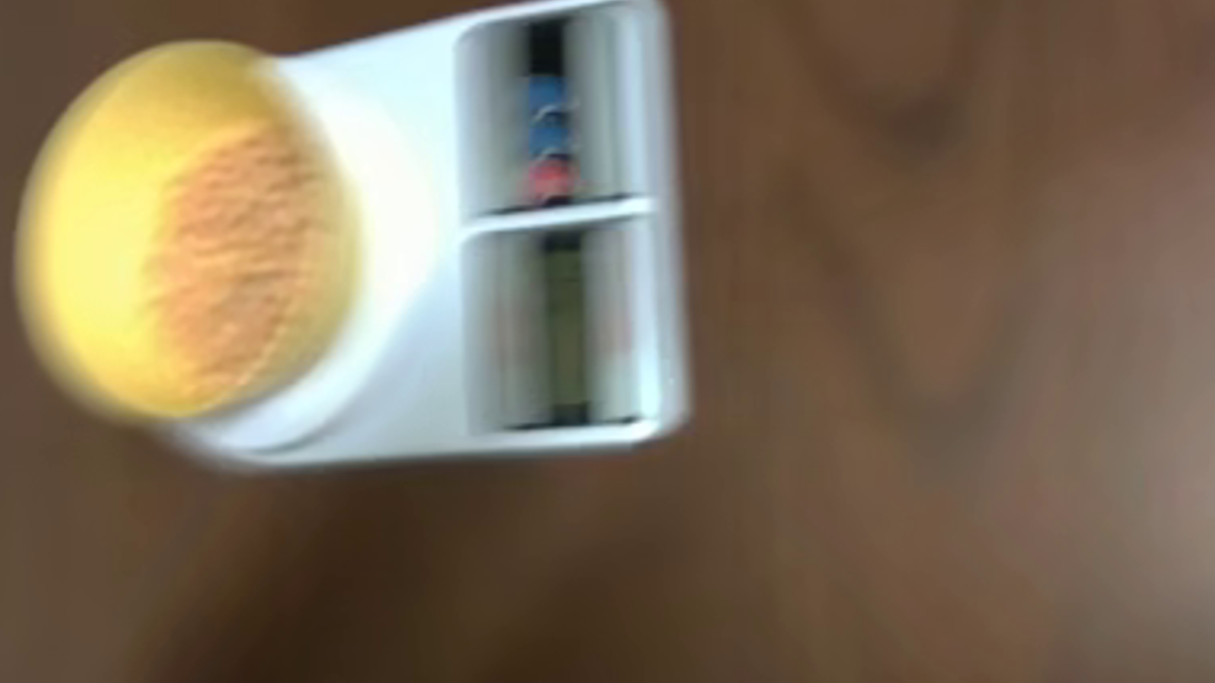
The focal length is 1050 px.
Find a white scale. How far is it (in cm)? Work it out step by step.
Position in the image: (424, 386)
Edges: (407, 29), (431, 454)
Size in pixels = sqrt((431 - 407)**2 + (454 - 29)**2) = 426 px
True size ~ 15.3 cm
Depth = focal length * true size / size in pixels = 1050 * 15.3 / 426 = 37.7 cm
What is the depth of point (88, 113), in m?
0.34
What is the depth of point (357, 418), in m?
0.36
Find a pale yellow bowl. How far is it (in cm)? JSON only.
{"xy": [190, 222], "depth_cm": 37.1}
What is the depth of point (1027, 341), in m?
0.30
